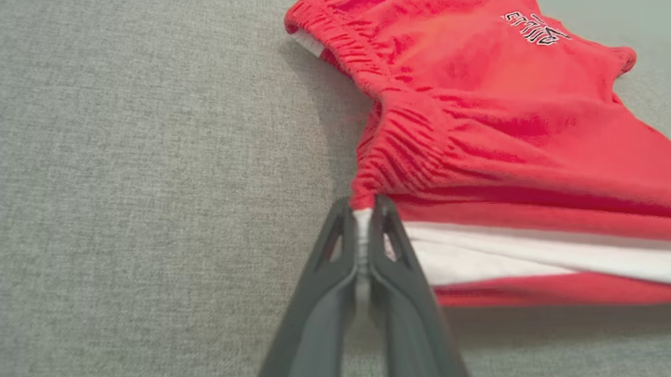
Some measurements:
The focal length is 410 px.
In three-dimensional space, how far apart are the spot at (53, 133) and the spot at (164, 34)? Straight line: 0.078 m.
So how far away from us is the spot at (81, 66) in this picture? It's roughly 0.179 m from the lens.
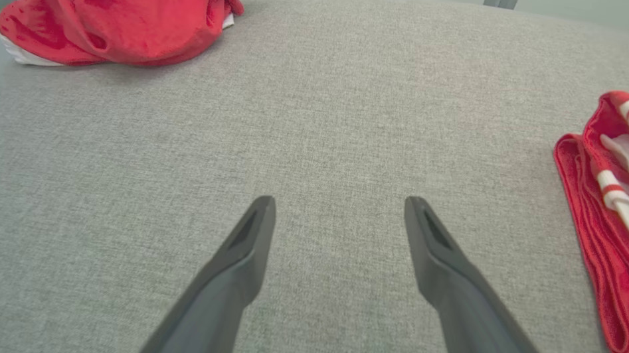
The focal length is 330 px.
In three-dimensional space, how far apart are the spot at (336, 159) and the spot at (153, 106)? Straight line: 0.121 m.
So how far away from us is the spot at (336, 159) in this picture? It's roughly 0.183 m from the lens.
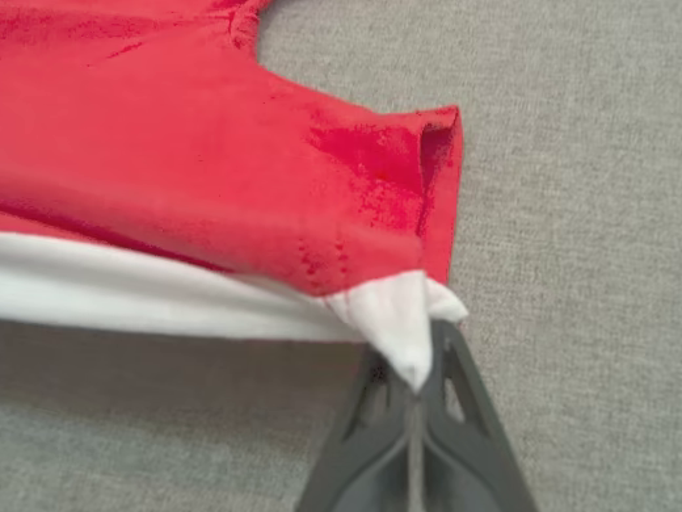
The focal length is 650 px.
In three-dimensional space, how far apart are the spot at (401, 103) and the spot at (600, 57)? Straight line: 0.068 m.
So how far away from us is the spot at (674, 80) in this picture? It's roughly 0.199 m from the lens.
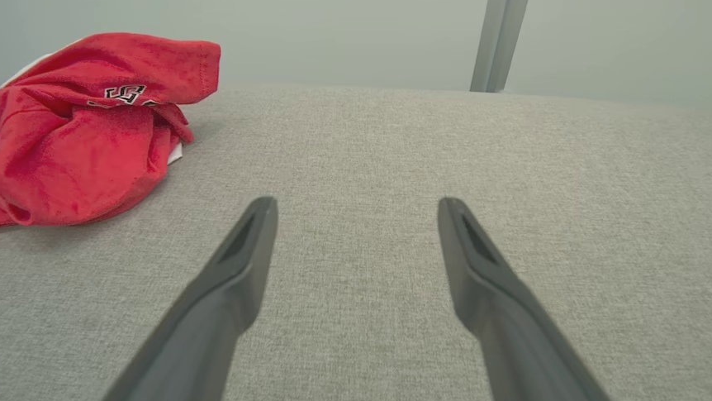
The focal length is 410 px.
In three-dimensional space, how far apart are the spot at (649, 32) and the spot at (686, 301)? Straight line: 0.652 m.
So how far away from us is the spot at (7, 12) in this picture? It's roughly 0.656 m from the lens.
